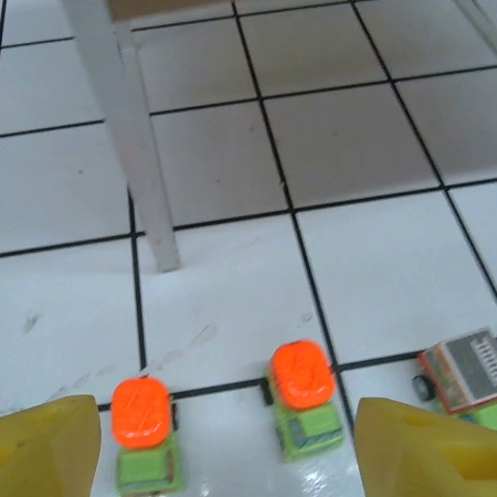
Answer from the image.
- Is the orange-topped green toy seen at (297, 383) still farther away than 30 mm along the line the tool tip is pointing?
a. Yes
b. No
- a.
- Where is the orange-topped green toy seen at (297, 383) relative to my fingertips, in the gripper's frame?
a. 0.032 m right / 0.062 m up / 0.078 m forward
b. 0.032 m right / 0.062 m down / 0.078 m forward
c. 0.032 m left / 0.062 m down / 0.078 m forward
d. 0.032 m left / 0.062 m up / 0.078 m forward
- b.
